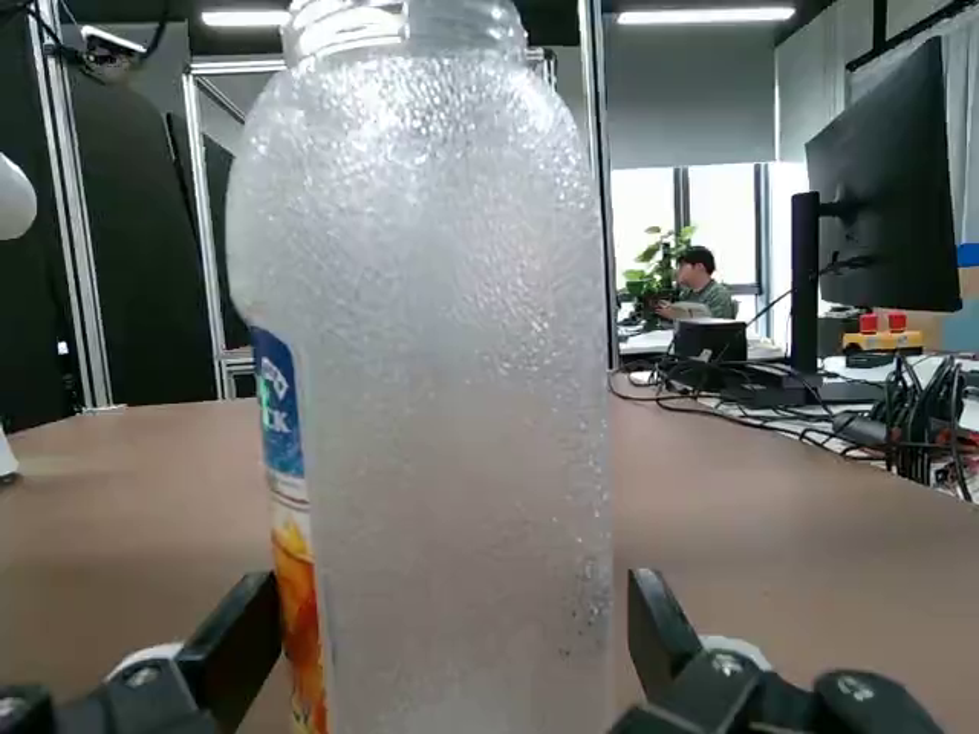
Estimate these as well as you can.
gap between jaw tips and the bottle located at column 416, row 236 in cm? Answer in a sentence.
From the end effector fingertips to the bottle located at column 416, row 236 it is 9.3 cm.
